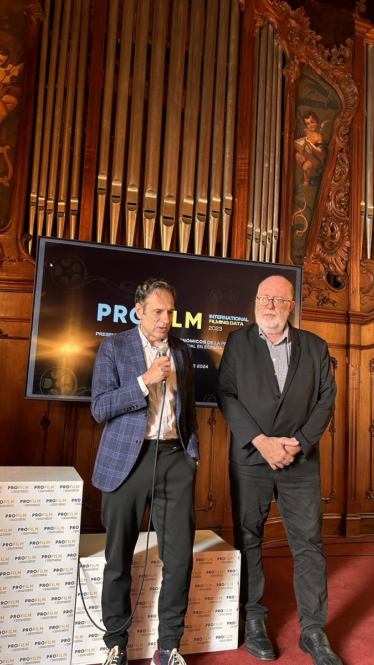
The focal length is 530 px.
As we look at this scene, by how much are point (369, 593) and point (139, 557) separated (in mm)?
1625

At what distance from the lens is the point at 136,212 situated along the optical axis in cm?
386

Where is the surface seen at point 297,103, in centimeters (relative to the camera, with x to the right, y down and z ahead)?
(99, -204, 470)

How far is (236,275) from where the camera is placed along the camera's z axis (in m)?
3.95

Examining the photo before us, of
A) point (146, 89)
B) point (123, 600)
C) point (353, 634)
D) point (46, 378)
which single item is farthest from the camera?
point (146, 89)

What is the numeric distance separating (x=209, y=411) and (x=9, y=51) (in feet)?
10.4

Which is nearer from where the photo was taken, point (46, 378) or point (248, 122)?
point (46, 378)

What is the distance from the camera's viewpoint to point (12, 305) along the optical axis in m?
3.78

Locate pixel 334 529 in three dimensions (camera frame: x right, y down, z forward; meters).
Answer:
(1.25, 1.67, 4.45)

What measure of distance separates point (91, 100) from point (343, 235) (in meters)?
2.44

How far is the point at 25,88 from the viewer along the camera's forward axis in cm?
385

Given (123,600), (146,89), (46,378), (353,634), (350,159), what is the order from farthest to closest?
(350,159) → (146,89) → (46,378) → (353,634) → (123,600)

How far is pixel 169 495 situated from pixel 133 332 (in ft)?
2.28

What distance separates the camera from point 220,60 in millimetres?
4230

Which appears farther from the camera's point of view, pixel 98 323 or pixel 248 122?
pixel 248 122

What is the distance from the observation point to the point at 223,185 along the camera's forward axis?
416 centimetres

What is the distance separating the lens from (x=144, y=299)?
2182 millimetres

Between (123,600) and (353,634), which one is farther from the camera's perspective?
(353,634)

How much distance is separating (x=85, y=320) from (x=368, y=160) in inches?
120

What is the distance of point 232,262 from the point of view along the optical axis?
155 inches

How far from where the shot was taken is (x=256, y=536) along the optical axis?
2496 mm

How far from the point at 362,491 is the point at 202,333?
81.5 inches

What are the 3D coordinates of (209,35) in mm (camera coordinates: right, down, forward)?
(179, -2390, 4234)
